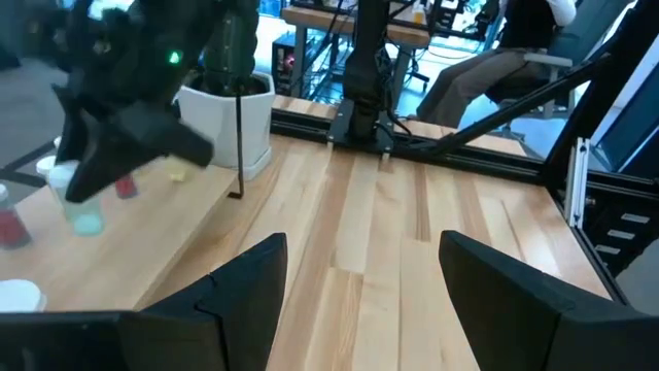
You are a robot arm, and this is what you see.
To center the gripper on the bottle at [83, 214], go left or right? left
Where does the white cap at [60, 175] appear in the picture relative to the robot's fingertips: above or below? above
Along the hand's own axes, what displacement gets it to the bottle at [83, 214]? left by 221 mm; down by 61 mm; forward by 158 mm
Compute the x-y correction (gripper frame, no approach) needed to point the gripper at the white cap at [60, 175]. left by 217 mm; down by 21 mm
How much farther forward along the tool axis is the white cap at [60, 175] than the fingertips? 141 mm
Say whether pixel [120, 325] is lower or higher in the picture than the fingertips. lower
